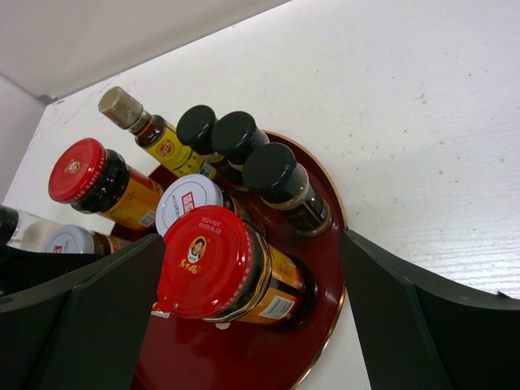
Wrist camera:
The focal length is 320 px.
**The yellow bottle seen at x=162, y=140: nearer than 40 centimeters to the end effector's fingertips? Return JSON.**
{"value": true}

